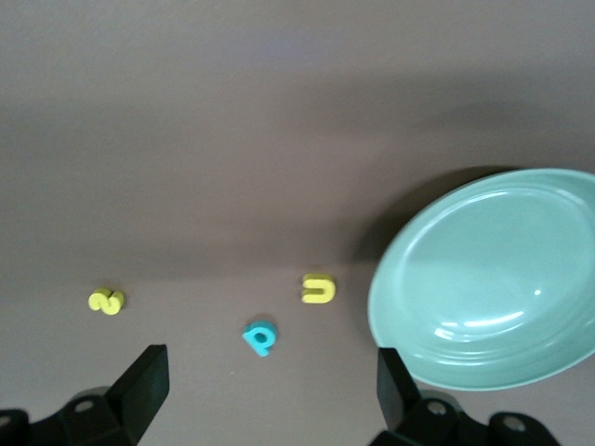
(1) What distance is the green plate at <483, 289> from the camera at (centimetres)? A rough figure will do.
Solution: roughly 28 cm
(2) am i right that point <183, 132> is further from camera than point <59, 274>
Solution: no
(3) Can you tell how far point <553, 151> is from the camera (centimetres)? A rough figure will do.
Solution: roughly 24 cm
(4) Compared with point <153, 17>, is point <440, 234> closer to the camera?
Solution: no
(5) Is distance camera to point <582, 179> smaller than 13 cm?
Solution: no
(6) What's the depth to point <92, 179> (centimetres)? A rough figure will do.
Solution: roughly 25 cm
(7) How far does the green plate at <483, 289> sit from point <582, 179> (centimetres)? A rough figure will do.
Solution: roughly 10 cm
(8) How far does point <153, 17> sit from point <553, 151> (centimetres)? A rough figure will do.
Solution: roughly 26 cm
